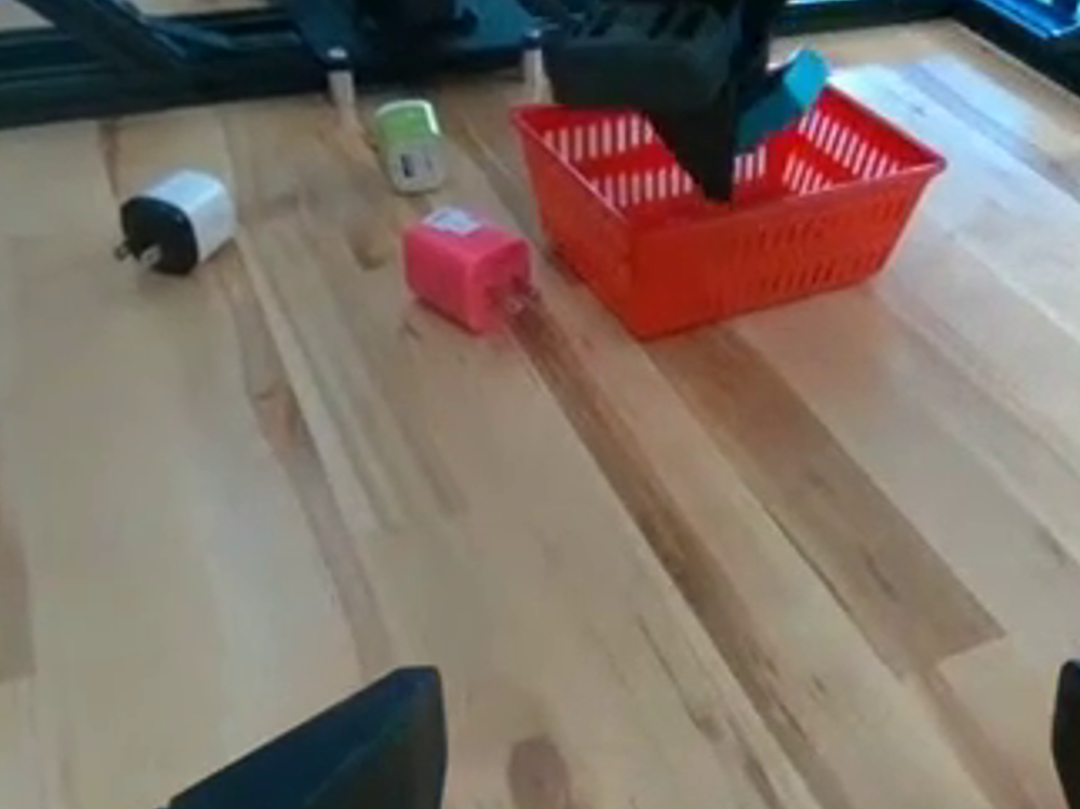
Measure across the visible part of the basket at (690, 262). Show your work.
True span ≈ 15.6 cm
Edges: (543, 225), (913, 201)
Span in the image = √((913 − 543)² + (225 − 201)²) = 371 px
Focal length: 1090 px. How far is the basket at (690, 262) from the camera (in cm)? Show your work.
Distance = focal length × true span ÷ span in the image = 1090 × 15.6 ÷ 371 = 45.8 cm
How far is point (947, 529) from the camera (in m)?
0.374
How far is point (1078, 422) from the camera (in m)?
0.423
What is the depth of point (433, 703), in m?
0.099
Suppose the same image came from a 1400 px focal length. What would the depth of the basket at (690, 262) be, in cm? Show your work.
Distance = focal length × true span ÷ span in the image = 1400 × 15.6 ÷ 371 = 58.9 cm
